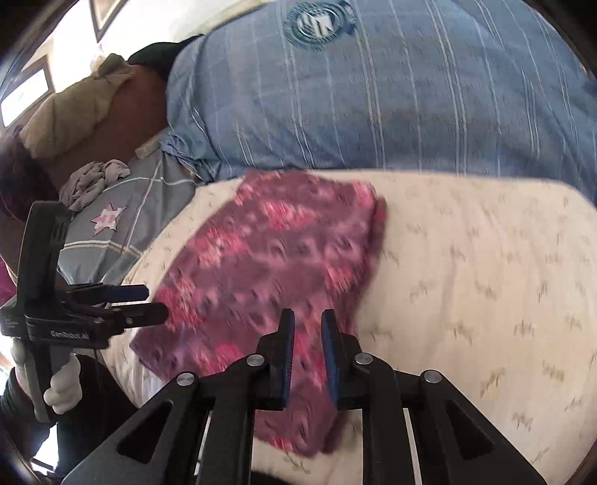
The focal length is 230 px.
The camera depth at pixel 488,168 is 273mm.
From the viewpoint of this photo, pixel 335,350 is 82mm away.
The camera sees pixel 315,349 at a depth of 136mm.
The depth of pixel 403,97 is 291mm.
From the lens, pixel 204,202 is about 407mm away.
The depth of pixel 191,157 is 505mm.
Along the camera's viewing axis, pixel 272,266 is 183mm out.
